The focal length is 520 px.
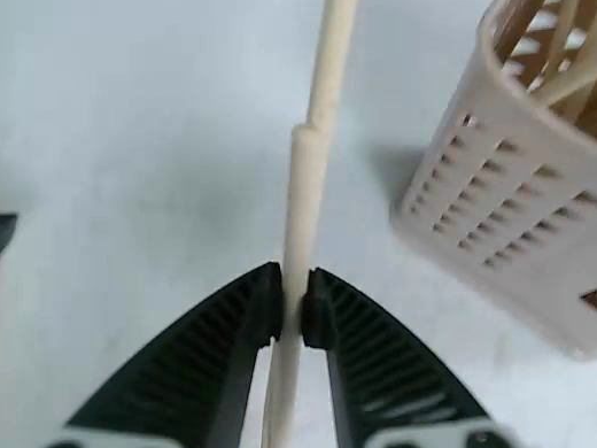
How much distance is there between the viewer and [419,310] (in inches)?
11.81

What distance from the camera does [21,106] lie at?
35.2cm

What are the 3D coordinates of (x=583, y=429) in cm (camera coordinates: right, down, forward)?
(15.1, 10.9, 27.9)

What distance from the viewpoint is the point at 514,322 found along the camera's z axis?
29.7cm

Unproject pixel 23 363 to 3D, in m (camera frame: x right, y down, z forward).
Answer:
(-0.151, 0.076, 0.290)

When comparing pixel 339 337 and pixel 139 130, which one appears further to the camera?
pixel 139 130

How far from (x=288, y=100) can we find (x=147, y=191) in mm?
114

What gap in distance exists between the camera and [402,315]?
11.79 inches

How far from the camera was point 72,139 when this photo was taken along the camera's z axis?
34.3cm

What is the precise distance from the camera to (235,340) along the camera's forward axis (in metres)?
0.106

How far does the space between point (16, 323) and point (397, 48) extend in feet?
0.994

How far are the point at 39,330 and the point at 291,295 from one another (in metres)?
0.216

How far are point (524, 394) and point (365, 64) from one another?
23.4cm

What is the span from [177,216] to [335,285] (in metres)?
0.212

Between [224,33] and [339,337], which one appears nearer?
[339,337]

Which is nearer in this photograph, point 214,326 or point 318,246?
point 214,326

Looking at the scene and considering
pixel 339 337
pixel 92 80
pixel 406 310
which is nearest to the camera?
pixel 339 337

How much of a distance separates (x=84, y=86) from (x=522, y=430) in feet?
1.133

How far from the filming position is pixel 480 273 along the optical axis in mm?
293

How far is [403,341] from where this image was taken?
0.344 ft

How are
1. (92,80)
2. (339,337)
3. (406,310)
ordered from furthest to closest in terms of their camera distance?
(92,80), (406,310), (339,337)

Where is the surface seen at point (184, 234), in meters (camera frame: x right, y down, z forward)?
(-0.069, 0.007, 0.317)

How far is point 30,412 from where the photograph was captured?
282mm
